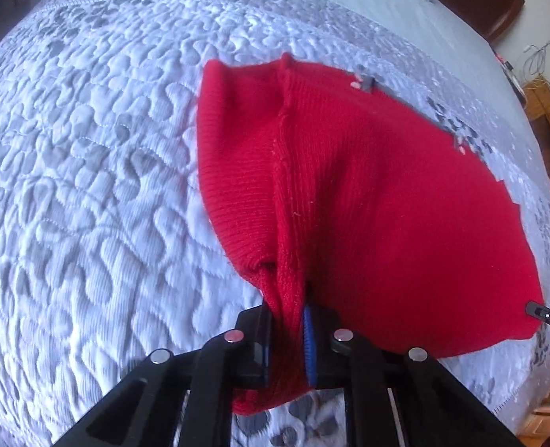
What's the z-distance of the quilted white bedspread at pixel column 89, row 175 from the camera in mm?

roughly 128mm

If I'm looking through this camera, how far away is the point at column 343, row 224 in mm?

roughly 140mm

Say which is nearer to the lens: the point at column 319, row 297 or the red knitted garment at pixel column 367, row 195.

the point at column 319, row 297

